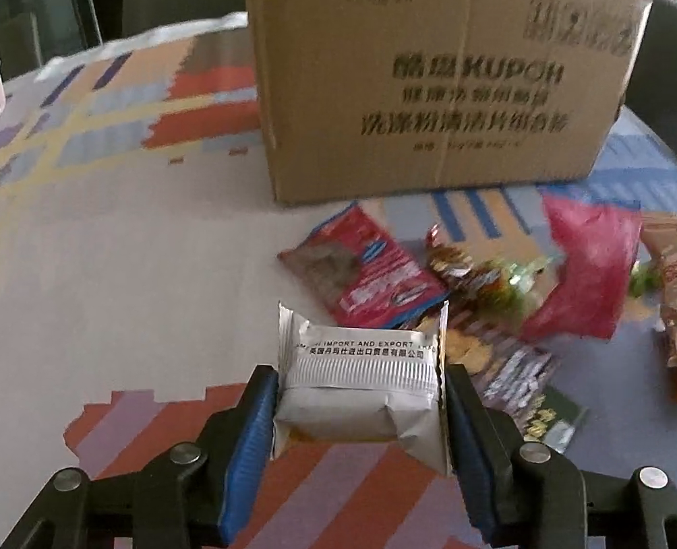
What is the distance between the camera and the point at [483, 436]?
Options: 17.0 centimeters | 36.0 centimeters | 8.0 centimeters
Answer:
8.0 centimeters
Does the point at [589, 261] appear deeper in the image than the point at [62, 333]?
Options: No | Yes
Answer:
No
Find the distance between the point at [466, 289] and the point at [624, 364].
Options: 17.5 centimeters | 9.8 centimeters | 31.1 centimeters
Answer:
9.8 centimeters
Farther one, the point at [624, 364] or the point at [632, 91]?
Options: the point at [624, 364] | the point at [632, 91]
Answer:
the point at [632, 91]
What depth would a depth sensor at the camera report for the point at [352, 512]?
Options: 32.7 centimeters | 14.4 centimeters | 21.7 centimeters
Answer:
14.4 centimeters
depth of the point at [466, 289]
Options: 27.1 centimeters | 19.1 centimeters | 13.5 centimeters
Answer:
19.1 centimeters
